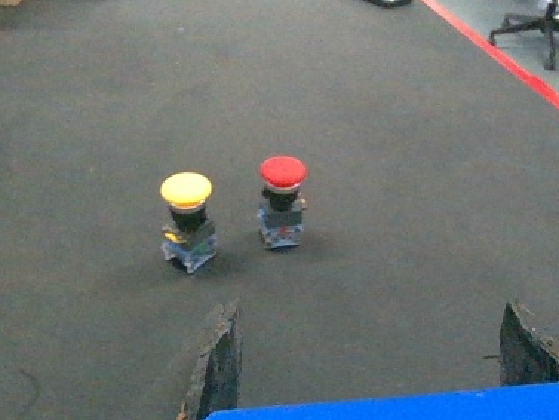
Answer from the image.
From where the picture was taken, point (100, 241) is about 54.2 cm away.
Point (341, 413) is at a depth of 6.7 cm.
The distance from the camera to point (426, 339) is 45.8 cm.
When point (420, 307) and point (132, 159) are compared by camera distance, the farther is point (132, 159).
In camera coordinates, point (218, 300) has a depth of 48.6 cm.
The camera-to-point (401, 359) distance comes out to 44.2 cm.
